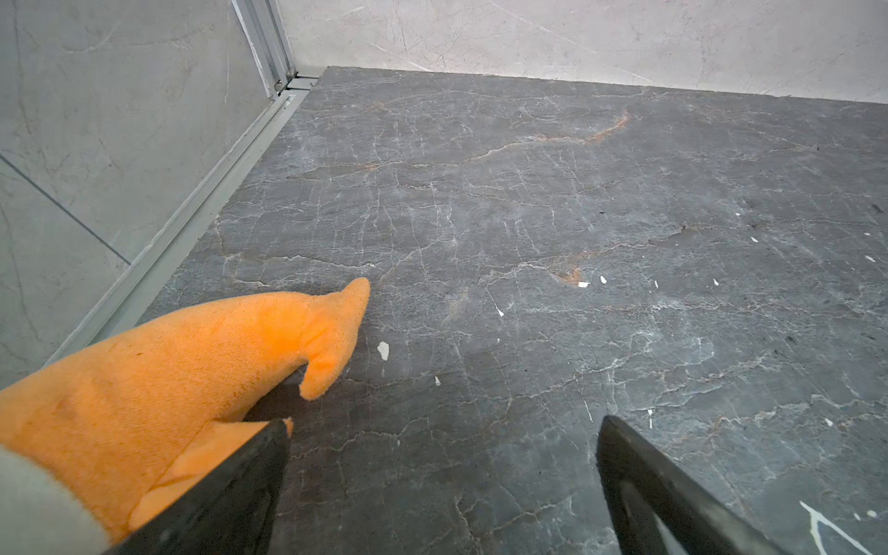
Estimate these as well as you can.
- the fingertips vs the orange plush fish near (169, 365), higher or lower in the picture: lower
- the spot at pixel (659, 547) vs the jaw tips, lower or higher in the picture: lower
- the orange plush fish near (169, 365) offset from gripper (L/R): left by 0.102 metres
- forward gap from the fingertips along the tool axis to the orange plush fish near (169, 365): 0.025 metres
